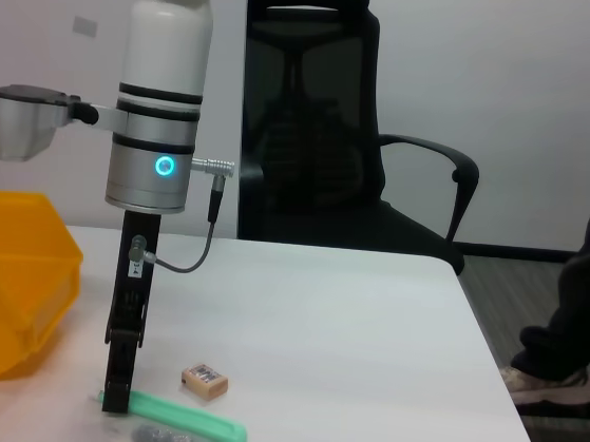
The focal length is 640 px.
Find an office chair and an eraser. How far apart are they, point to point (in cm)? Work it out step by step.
Office chair: pixel (337, 125), depth ≈ 187.6 cm
Eraser: pixel (205, 380), depth ≈ 49.7 cm
Offset in the image plane ≈ 45.3 cm
Depth offset = 187.6 - 49.7 = 137.9 cm
Straight-line distance = sqrt(offset in the image plane^2 + depth offset^2) = sqrt(45.3^2 + 137.9^2) = 145.1 cm
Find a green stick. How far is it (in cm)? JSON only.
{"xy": [185, 419], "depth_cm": 46.0}
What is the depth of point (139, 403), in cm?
47.1
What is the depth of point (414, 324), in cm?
62.8
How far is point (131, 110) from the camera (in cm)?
43.5
